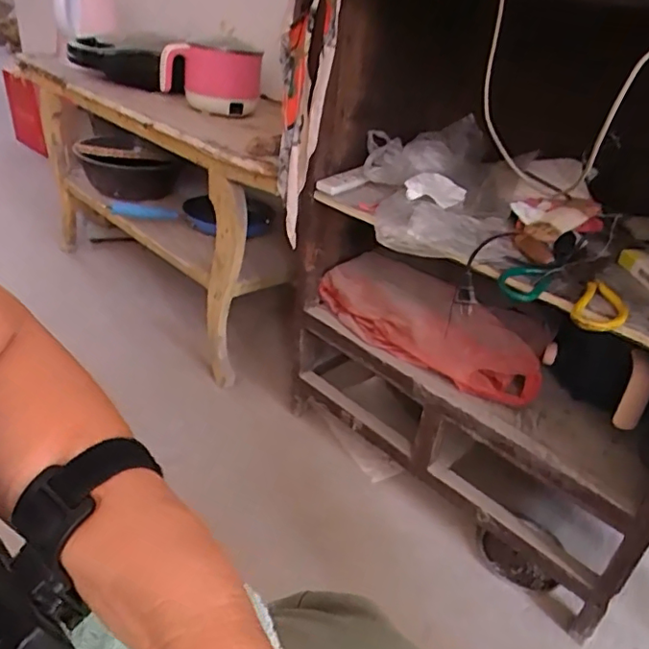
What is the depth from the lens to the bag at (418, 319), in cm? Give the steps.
Edges: (320, 279), (541, 377)
Real size across the view ~ 38.8 cm
Apparent size = sqrt((541 - 320)**2 + (377 - 279)**2) = 242 px
Focal length ~ 560 px
Depth = focal length * real size / apparent size = 560 * 38.8 / 242 = 89.8 cm
